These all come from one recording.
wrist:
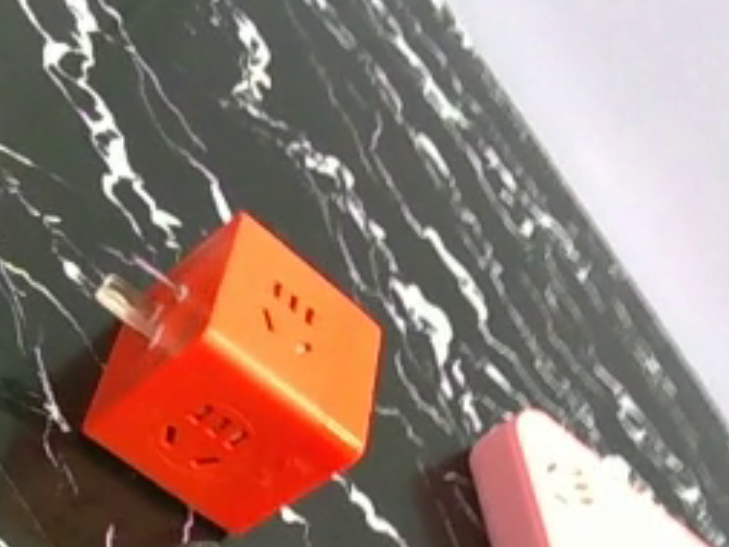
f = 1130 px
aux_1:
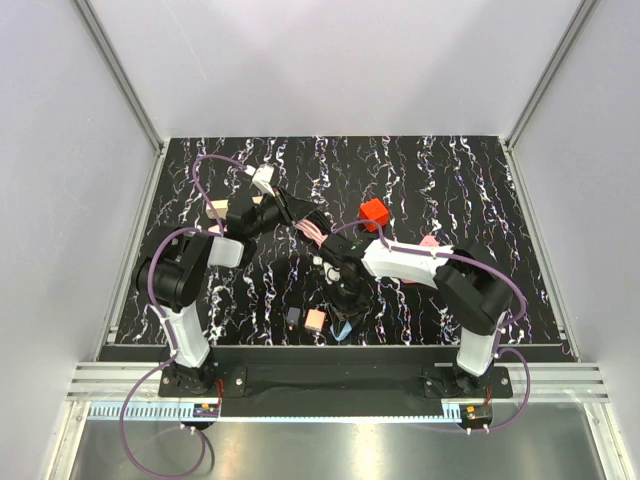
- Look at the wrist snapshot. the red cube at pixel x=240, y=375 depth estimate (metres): 0.298
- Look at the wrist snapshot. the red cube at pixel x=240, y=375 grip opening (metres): 0.088
